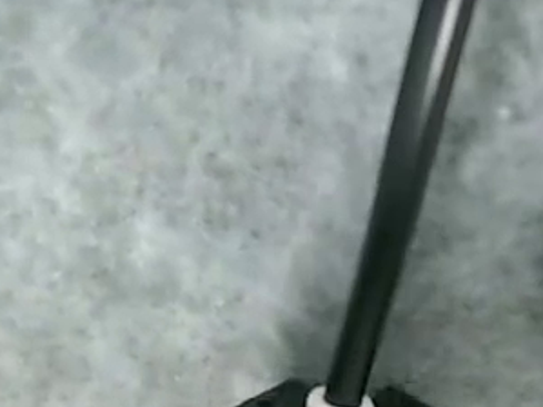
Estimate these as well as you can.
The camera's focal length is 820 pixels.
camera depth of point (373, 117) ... 0.101 m.
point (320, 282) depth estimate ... 0.110 m.
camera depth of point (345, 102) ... 0.101 m.
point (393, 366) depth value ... 0.113 m.
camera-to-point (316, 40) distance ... 0.098 m.
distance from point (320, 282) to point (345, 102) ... 0.025 m.
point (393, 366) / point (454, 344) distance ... 0.009 m.
